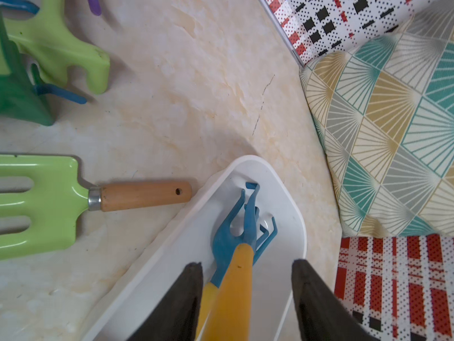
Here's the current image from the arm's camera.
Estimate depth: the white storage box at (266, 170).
0.238 m

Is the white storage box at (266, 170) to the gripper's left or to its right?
right

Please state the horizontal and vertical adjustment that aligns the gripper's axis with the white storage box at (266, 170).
0.024 m right, 0.020 m down

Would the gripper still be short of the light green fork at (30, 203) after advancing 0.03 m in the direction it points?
yep

